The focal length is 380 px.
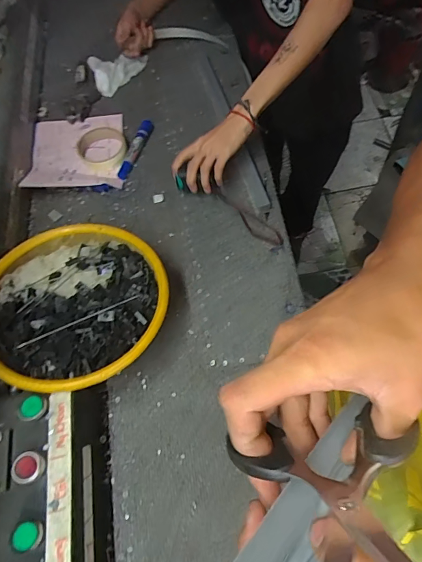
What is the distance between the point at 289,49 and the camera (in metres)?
0.570

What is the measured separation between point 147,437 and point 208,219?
0.343 meters

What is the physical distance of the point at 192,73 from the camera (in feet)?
2.552

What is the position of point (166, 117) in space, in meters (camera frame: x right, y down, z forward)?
(-0.082, -0.310, 0.736)

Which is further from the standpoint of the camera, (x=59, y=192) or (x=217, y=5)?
(x=217, y=5)

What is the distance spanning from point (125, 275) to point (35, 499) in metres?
0.265

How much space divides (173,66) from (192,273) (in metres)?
0.473

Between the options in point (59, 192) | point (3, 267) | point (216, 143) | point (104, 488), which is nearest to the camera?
point (104, 488)

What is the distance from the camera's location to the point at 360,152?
1976 mm

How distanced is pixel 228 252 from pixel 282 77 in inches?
11.14

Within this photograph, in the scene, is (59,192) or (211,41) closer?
(59,192)

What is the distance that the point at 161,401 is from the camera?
511 millimetres

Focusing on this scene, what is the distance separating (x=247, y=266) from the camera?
1.923 feet

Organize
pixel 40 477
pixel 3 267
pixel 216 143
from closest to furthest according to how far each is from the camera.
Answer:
pixel 40 477 < pixel 3 267 < pixel 216 143

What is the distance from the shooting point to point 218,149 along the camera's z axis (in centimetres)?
59.5

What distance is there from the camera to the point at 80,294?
0.507m

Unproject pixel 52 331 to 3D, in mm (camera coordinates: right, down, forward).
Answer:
(-188, 60, 472)

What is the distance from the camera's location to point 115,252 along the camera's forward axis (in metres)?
0.547

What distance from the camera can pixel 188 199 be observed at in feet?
2.135

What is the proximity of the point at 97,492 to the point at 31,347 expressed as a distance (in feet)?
0.620

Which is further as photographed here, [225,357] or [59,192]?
[59,192]

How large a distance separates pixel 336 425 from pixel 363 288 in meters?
0.085

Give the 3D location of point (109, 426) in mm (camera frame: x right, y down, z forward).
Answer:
(-129, 188, 503)
